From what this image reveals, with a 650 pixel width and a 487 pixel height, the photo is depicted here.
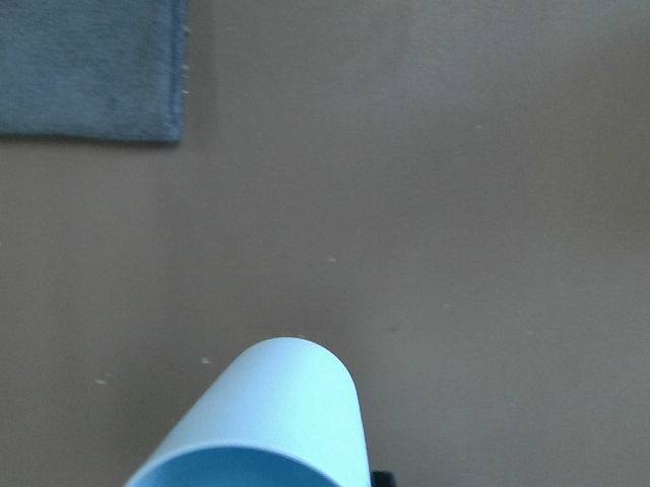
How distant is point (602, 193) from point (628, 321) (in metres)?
0.061

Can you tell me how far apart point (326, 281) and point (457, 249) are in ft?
0.208

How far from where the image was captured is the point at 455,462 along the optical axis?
224mm

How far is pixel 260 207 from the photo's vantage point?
223mm

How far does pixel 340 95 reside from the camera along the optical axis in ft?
0.717

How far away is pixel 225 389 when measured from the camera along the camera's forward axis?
6.55 inches

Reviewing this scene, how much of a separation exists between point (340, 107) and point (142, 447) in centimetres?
19.2

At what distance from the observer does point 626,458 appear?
0.723 ft

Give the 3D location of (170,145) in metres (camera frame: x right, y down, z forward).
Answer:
(-0.074, -0.046, 0.224)

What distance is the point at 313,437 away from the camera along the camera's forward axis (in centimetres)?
14.3

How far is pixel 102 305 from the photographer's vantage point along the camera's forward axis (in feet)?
0.753

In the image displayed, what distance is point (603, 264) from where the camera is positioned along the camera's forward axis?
0.217 m

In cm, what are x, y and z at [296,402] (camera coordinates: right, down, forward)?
(-1.0, 5.5, 16.0)

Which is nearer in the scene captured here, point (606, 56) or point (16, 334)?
point (606, 56)

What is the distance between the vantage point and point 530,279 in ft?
0.717

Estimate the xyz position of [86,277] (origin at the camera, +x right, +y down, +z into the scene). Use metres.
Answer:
(-0.117, 0.017, 0.229)

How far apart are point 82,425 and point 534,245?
23.6cm

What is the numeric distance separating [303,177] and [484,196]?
85 millimetres

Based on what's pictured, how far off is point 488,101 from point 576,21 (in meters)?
0.053
